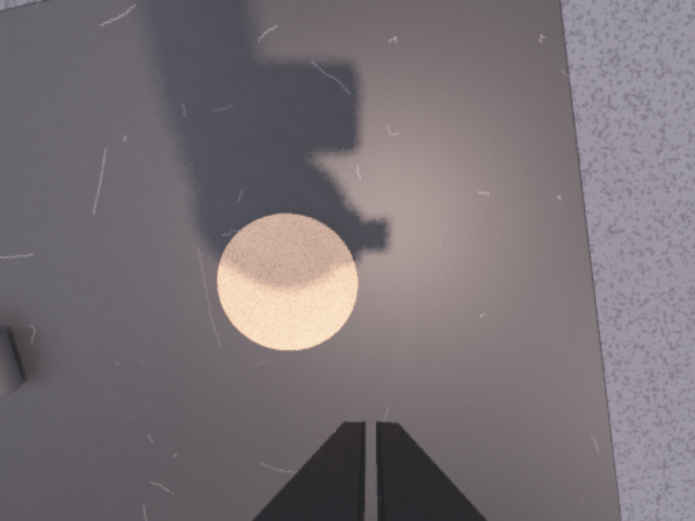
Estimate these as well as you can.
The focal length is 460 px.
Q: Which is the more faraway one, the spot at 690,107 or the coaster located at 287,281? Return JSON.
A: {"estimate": "spot at 690,107"}
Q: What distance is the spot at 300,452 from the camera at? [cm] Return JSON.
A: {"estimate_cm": 31.2}
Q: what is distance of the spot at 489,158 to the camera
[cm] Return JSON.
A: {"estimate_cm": 27.7}
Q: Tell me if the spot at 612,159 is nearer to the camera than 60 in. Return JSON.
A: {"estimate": true}
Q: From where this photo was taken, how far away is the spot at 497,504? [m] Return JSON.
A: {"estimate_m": 0.319}
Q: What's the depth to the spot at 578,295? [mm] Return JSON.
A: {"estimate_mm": 292}
